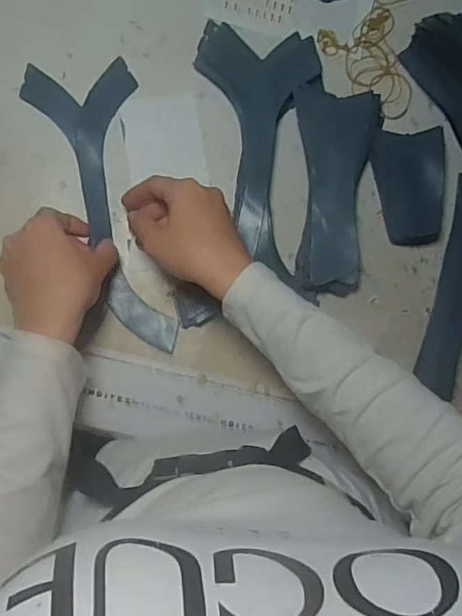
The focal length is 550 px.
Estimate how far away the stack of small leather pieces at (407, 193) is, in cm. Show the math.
Edge pixels: (406, 134), (410, 246)
Real size ≈ 9.8 cm
Size in pixels = √((410 - 406)² + (246 - 134)²) = 112 px
Distance from the camera = focal length · real size / size in pixels = 550 · 9.8 / 112 = 48.1 cm
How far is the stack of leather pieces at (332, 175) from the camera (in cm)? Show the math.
Edge pixels: (336, 96), (336, 293)
Real size ≈ 17.1 cm
Size in pixels = 293 - 96 = 197 px
Distance from the camera = focal length · real size / size in pixels = 550 · 17.1 / 197 = 47.7 cm
